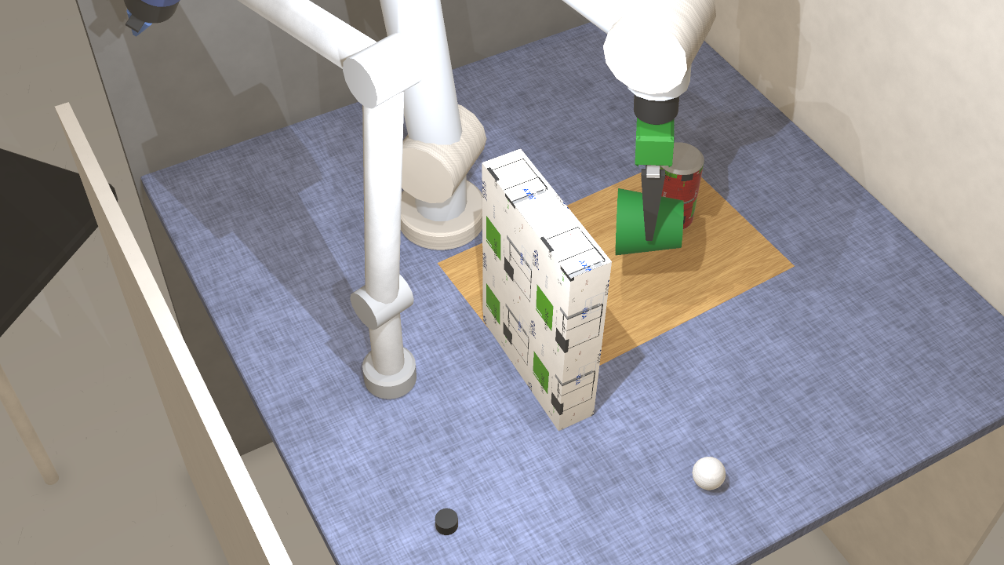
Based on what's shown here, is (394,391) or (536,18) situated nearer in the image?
(394,391)

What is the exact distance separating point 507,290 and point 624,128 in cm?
51.0

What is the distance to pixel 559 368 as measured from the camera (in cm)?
138.7

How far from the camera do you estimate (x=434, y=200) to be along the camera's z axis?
1.610 m

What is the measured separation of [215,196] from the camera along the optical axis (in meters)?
1.747

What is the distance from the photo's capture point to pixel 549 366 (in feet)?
4.647

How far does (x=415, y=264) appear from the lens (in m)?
1.660

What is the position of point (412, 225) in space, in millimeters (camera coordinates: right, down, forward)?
(-128, -81, 1663)

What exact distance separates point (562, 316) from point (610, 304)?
30.9 cm

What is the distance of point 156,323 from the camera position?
1388 millimetres

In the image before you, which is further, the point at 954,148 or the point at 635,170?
the point at 635,170

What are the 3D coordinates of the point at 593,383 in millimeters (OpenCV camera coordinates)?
(113, 124, 1434)

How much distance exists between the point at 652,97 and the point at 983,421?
610 mm

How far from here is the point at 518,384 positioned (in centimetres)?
152.3

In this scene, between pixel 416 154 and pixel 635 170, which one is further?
pixel 635 170

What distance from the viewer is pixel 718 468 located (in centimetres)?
139.8

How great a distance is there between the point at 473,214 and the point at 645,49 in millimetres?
476
